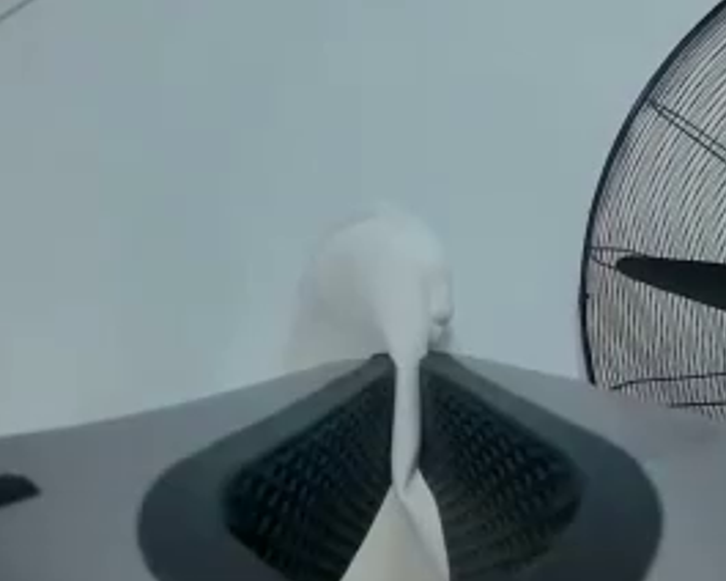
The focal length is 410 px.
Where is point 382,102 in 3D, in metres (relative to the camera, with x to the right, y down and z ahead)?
(0.027, -0.288, 0.595)

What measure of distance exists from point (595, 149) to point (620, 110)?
0.268ft

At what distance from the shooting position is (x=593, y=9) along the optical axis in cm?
52.4

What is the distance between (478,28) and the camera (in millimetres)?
564

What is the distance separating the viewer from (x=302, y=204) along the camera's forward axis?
619mm

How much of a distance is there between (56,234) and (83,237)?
0.076 metres

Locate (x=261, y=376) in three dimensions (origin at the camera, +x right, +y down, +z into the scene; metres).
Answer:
(-0.148, 0.129, 0.632)

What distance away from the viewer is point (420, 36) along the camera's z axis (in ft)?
1.911

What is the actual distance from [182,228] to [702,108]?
73.7 cm

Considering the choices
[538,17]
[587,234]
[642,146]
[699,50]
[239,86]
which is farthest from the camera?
[239,86]

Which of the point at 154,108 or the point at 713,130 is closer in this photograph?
the point at 713,130

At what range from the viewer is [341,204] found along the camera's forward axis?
608 millimetres

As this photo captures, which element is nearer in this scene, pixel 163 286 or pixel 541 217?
pixel 541 217

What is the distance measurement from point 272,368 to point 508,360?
1.092 ft

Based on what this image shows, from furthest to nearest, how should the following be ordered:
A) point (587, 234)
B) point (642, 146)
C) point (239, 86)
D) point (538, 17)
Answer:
1. point (239, 86)
2. point (538, 17)
3. point (587, 234)
4. point (642, 146)

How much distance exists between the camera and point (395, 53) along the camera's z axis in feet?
1.937

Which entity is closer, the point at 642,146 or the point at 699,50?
the point at 699,50

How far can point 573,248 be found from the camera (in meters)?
0.546

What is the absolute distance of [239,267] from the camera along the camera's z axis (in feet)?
2.092

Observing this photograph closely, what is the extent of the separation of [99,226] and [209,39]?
395mm

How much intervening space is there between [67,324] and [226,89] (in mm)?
513

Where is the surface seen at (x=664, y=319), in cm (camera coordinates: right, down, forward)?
(35.6, 5.4, 43.7)

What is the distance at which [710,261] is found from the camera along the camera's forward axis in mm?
367
